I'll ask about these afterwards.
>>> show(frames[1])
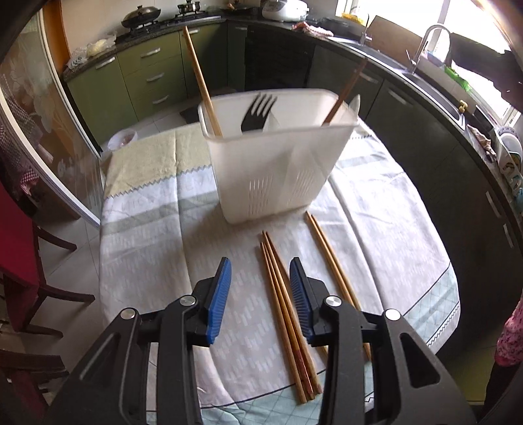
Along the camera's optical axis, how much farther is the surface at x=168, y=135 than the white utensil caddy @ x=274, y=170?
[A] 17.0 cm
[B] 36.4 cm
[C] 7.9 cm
A
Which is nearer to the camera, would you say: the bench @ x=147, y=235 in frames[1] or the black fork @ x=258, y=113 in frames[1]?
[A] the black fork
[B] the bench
A
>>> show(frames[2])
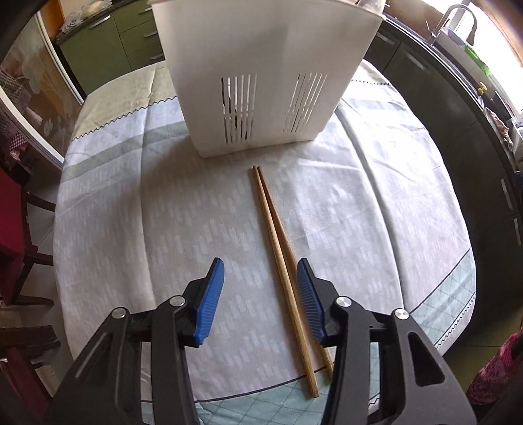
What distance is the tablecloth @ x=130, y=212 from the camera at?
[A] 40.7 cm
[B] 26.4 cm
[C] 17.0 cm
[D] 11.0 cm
C
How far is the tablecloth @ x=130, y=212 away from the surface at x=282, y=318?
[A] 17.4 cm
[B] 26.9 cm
A
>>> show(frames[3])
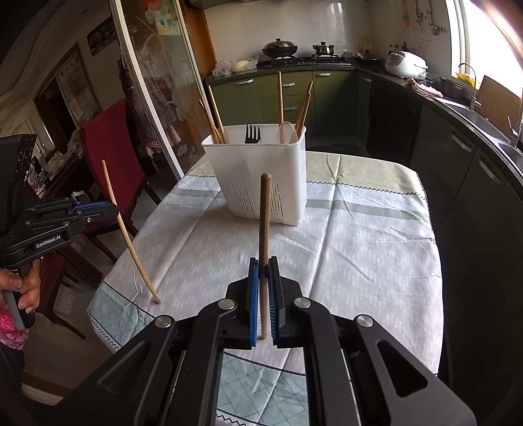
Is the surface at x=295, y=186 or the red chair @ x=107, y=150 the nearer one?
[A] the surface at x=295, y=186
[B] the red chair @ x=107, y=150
A
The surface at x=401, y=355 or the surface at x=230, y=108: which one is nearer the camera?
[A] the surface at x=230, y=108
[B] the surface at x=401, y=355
B
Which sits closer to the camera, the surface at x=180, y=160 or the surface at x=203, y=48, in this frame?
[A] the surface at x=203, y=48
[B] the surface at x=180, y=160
B
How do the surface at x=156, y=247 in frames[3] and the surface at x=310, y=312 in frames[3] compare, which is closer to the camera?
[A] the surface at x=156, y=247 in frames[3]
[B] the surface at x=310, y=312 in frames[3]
B
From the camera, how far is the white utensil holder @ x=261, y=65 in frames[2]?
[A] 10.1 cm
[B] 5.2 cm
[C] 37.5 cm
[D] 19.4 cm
A
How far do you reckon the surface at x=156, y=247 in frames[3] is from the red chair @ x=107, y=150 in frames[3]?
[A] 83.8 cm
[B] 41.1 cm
A
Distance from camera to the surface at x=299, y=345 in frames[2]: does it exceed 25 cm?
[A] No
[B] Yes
A
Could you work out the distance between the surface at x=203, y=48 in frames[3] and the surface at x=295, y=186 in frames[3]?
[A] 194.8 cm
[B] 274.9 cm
A
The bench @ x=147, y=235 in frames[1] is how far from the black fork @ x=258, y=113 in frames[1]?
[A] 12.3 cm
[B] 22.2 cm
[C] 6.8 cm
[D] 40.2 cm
B
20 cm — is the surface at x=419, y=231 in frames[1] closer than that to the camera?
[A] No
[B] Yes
A
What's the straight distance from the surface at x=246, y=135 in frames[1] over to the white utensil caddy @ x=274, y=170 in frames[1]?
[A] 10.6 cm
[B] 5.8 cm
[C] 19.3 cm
B
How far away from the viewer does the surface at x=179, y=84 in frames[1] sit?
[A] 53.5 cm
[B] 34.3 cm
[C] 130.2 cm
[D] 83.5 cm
C
